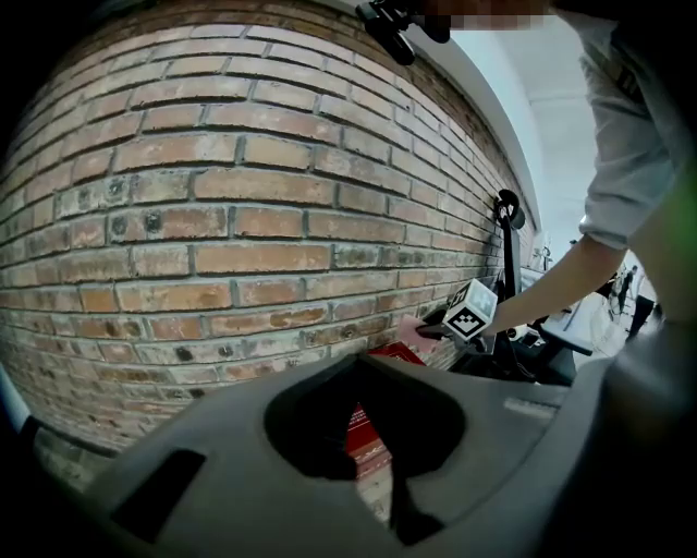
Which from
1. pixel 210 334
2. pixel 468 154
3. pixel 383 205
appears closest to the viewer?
pixel 210 334

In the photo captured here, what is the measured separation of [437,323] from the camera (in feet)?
1.23

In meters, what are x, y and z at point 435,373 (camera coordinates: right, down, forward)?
(0.044, 0.050, 0.073)

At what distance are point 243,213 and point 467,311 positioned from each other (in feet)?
1.32

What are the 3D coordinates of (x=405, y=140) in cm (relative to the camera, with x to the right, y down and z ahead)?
(13.3, -33.3, 32.0)

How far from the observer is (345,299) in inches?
14.09

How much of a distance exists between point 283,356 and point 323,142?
43.5 centimetres

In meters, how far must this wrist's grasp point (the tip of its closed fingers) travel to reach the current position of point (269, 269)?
0.23

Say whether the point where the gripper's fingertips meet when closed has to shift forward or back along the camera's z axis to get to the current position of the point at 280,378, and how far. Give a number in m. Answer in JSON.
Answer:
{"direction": "back", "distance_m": 0.038}

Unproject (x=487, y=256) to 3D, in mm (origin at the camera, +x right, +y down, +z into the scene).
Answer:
(715, -106, 713)

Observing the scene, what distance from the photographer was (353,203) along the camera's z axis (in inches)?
12.05

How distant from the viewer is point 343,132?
0.26 meters

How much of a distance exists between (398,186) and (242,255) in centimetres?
35.1

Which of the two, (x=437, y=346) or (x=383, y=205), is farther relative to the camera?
(x=437, y=346)

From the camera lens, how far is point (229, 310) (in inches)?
9.71

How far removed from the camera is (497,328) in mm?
247

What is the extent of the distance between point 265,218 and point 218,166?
11.5 centimetres

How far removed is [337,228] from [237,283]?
20.3 cm

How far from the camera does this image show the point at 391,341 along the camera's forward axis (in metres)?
0.48

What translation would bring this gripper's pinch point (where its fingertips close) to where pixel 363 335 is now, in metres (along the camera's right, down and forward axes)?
(0.024, 0.099, 0.305)

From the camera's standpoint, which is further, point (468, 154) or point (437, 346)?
point (437, 346)

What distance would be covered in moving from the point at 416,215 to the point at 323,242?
0.26 meters

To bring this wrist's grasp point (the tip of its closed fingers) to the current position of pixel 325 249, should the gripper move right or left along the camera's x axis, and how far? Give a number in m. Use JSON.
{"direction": "left", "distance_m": 0.057}

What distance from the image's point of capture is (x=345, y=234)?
31.7 cm

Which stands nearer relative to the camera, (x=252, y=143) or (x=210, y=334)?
(x=252, y=143)

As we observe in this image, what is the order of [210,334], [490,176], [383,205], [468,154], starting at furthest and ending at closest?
1. [490,176]
2. [468,154]
3. [383,205]
4. [210,334]

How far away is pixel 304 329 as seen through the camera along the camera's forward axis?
329 mm
